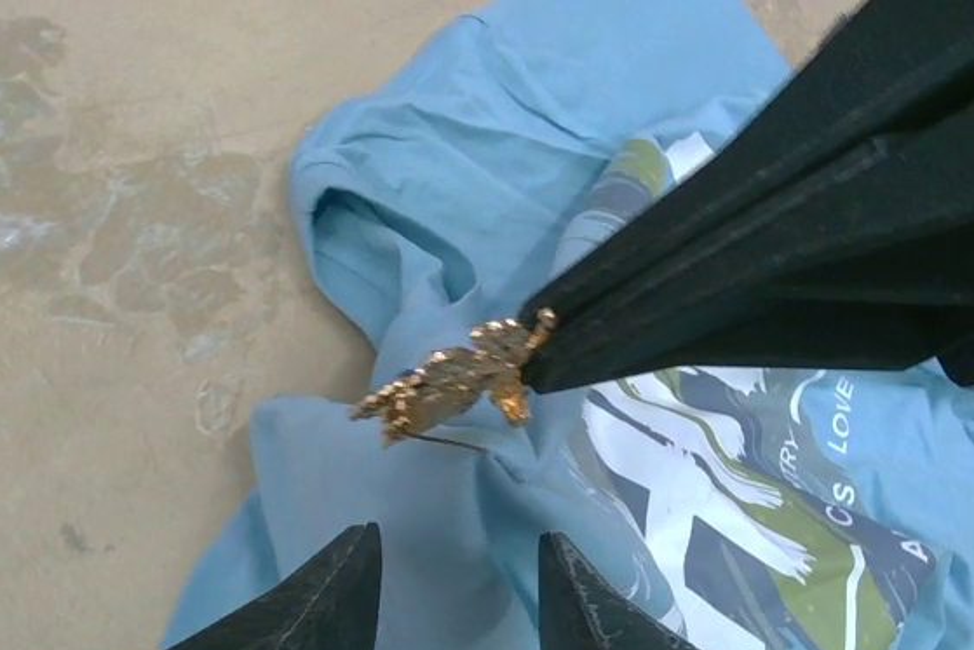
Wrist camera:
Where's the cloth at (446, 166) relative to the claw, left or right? left
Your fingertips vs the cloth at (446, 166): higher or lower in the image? lower
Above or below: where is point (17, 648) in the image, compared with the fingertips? below
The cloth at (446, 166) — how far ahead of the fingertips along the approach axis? 22 centimeters
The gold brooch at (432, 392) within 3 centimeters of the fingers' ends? no
